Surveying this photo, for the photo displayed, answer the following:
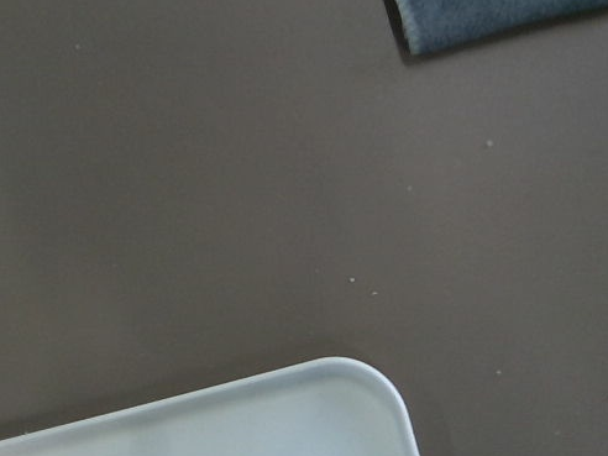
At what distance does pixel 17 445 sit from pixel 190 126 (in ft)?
0.62

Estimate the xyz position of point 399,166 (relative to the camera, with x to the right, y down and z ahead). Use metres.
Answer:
(0.047, -0.031, 0.283)

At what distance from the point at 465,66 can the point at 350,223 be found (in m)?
0.10

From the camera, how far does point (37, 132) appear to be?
1.019 feet

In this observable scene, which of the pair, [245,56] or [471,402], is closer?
[471,402]

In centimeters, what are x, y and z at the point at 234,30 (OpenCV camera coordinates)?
(-3.7, -10.5, 30.2)

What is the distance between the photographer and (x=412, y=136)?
28.4cm

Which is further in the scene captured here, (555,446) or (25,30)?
(25,30)

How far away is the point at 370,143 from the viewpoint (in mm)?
286

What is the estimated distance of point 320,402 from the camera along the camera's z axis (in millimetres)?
275

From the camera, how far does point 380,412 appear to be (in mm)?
271

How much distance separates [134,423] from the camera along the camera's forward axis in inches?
11.22

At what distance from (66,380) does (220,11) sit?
210mm

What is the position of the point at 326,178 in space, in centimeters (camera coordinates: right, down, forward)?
(1.1, -2.5, 28.7)

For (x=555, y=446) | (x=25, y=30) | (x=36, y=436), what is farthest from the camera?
(x=25, y=30)

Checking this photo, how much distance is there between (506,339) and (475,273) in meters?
0.03

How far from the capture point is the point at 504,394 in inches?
10.46

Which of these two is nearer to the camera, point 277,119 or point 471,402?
point 471,402

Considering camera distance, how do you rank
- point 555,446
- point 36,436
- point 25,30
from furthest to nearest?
point 25,30 → point 36,436 → point 555,446

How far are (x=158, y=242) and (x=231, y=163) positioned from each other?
0.06 meters

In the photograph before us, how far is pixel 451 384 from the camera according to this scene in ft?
0.88

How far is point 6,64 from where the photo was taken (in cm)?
31.7

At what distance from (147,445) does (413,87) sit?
22.3 centimetres
